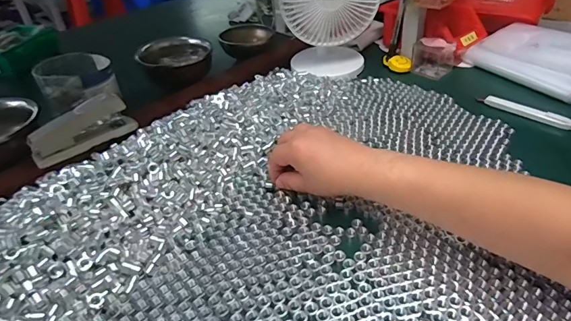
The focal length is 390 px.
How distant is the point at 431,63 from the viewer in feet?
2.35

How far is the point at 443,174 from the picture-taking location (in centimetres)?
33.0

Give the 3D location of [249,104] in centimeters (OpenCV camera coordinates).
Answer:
(-5.1, -8.2, 57.5)

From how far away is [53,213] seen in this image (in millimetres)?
401

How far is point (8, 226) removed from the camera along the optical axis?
380mm

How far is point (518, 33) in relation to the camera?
2.223ft

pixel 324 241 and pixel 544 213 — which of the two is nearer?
pixel 544 213

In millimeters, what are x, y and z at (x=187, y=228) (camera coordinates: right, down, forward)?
(-101, 70, 423)

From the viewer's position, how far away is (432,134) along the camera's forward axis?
520 millimetres

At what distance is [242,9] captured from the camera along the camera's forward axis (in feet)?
3.14

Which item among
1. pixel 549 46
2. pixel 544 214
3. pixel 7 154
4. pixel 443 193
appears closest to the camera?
pixel 544 214

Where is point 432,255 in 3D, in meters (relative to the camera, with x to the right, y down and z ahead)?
(0.140, 0.090, 0.367)

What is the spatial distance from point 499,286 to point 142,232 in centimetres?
34.2

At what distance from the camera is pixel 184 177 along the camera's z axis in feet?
1.53

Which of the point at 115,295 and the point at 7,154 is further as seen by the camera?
the point at 7,154

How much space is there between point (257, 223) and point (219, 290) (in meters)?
0.08

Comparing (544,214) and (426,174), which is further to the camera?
(426,174)

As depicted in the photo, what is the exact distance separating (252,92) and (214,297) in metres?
0.33

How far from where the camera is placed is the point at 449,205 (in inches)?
12.74

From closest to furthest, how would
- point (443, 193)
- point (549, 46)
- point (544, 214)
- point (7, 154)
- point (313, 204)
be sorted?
point (544, 214)
point (443, 193)
point (313, 204)
point (7, 154)
point (549, 46)

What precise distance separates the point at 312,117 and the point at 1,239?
381mm

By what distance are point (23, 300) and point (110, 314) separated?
72 mm

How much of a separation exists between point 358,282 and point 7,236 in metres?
0.32
